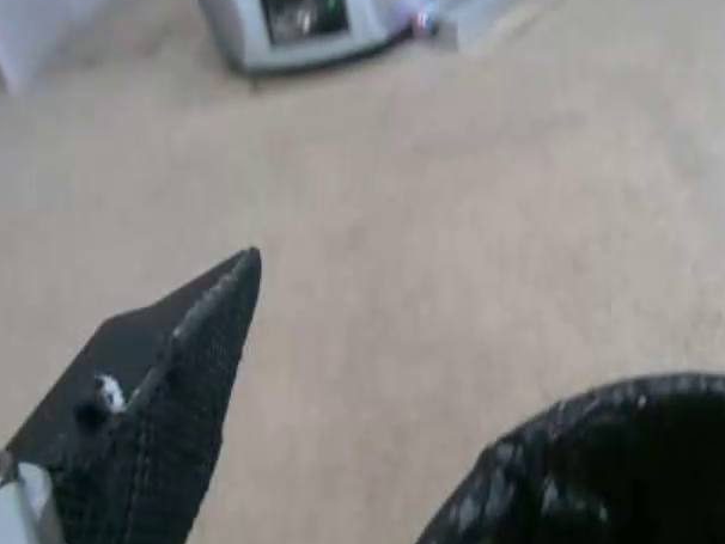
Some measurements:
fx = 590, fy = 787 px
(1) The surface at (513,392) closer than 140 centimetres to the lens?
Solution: Yes
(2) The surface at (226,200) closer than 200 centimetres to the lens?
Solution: Yes
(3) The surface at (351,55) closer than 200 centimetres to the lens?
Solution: Yes
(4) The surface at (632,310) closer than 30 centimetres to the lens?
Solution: No
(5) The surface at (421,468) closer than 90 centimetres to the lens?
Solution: Yes
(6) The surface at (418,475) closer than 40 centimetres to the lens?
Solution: No
